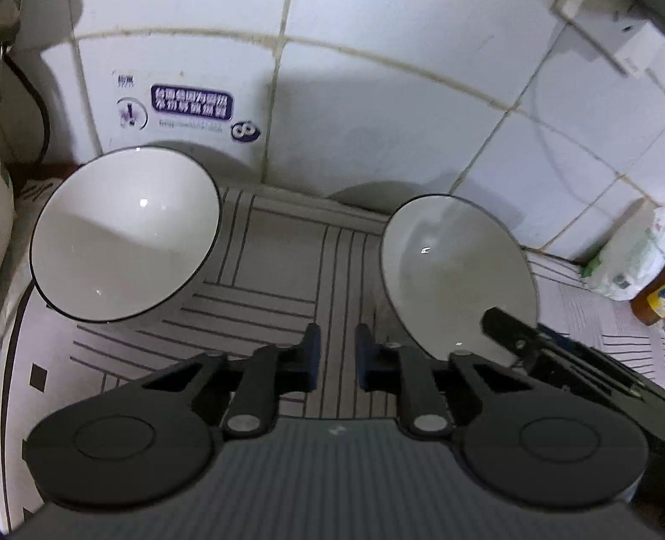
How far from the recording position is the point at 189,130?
19.8 cm

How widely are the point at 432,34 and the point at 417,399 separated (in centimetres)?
17.4

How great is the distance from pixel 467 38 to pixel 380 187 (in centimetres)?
13.4

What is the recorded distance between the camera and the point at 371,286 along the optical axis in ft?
0.733

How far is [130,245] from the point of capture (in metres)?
0.190

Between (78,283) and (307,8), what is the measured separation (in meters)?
0.218

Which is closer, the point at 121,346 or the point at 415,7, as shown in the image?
the point at 415,7

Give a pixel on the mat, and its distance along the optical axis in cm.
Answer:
(284, 258), 21.7 cm

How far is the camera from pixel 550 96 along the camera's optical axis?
15.0 centimetres

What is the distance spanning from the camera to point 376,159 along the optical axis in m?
0.220

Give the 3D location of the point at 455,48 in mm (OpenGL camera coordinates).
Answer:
(70, 124, -138)

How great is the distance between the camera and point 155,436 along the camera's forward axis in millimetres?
52

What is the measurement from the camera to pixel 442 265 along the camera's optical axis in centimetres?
21.5

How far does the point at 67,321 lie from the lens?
0.154 metres

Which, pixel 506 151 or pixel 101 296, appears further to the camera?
pixel 506 151

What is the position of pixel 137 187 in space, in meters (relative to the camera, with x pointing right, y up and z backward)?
(-0.126, 0.052, -0.173)

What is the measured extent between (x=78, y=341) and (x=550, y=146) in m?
0.356

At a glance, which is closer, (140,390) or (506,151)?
(140,390)
